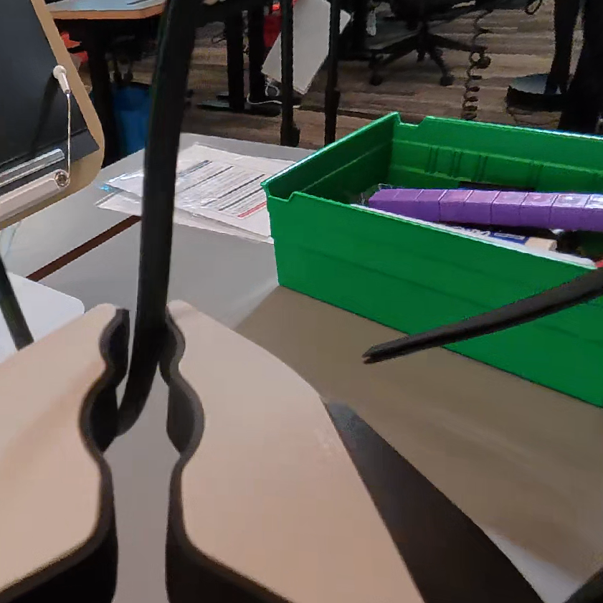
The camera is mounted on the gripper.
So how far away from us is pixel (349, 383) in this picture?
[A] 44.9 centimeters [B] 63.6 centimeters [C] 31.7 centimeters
A
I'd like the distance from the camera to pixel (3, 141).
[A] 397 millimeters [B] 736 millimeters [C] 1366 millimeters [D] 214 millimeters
A
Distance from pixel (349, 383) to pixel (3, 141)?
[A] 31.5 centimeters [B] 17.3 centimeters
A
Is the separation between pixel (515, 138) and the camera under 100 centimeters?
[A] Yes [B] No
A
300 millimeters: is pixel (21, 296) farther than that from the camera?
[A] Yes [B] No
A
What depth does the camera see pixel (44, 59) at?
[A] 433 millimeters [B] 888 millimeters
A
